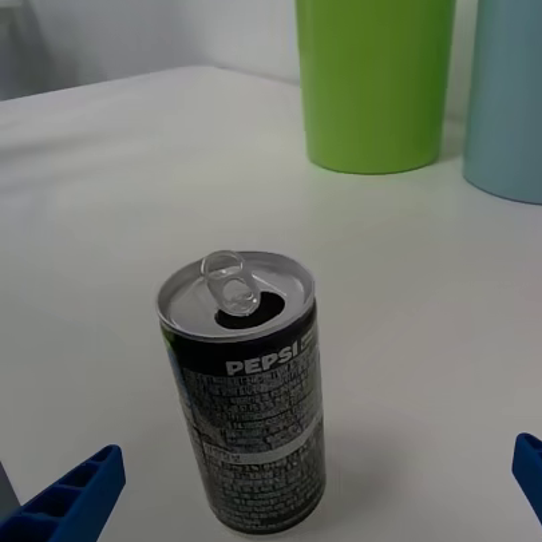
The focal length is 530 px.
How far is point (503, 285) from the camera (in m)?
0.356
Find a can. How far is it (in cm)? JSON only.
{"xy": [244, 351], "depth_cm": 15.6}
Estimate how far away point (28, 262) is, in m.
0.411
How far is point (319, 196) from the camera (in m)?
0.496
